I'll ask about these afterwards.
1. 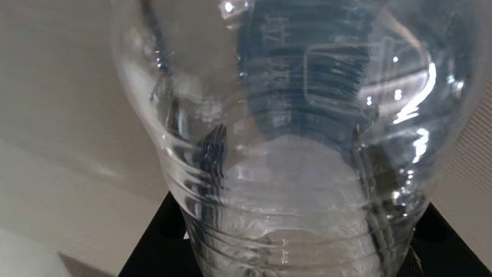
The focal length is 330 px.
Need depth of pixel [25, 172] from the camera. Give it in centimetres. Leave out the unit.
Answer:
24.6
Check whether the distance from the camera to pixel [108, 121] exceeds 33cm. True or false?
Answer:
False.
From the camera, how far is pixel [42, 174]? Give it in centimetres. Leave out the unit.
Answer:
23.5
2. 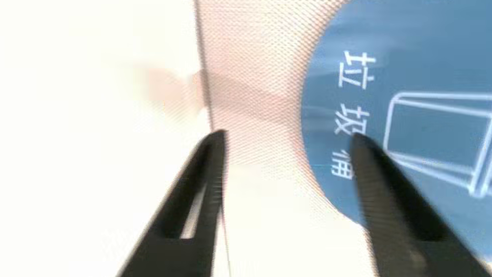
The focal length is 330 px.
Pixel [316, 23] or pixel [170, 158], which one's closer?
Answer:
pixel [316, 23]
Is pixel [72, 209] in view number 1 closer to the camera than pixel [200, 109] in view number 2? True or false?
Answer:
False.
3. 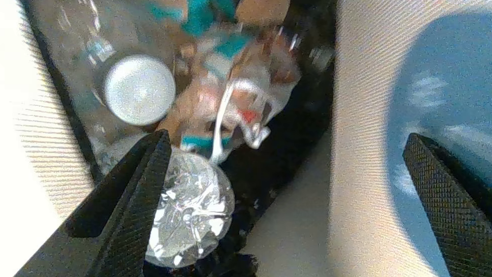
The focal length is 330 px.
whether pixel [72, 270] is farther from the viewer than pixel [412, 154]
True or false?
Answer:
False.
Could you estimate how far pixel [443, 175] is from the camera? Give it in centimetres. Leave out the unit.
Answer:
9.1
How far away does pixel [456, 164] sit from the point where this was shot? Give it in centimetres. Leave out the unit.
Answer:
9.7
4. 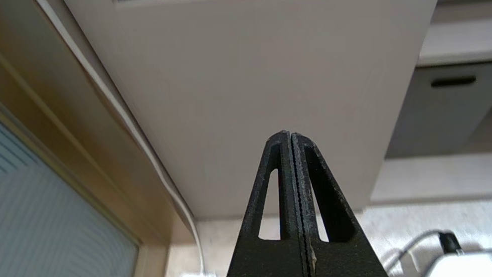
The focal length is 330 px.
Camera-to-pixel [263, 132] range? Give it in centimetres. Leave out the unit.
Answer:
53.9
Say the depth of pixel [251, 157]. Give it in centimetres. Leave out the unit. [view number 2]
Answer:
14.0
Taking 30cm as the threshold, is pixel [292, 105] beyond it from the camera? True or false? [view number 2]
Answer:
False.
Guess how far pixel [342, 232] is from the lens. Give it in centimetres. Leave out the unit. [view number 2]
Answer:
13.1
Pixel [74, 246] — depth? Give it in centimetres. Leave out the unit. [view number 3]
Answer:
7.0
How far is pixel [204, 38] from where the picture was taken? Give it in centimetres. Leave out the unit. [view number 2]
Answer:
12.7
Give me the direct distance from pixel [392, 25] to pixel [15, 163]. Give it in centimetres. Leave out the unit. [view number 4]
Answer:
47.1
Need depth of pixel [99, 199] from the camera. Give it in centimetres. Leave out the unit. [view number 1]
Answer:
21.9
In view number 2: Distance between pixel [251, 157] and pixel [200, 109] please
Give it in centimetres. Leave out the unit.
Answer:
3.0
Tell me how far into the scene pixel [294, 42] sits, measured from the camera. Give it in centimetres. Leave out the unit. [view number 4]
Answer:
39.6
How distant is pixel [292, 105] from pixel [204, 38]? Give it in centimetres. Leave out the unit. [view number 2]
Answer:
4.3
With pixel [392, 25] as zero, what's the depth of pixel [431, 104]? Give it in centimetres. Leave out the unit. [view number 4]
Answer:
24.0
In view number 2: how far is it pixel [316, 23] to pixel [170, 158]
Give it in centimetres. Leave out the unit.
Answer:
9.0
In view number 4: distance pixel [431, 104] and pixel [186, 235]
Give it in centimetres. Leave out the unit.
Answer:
59.3
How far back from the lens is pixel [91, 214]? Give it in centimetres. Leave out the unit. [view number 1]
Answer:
23.4
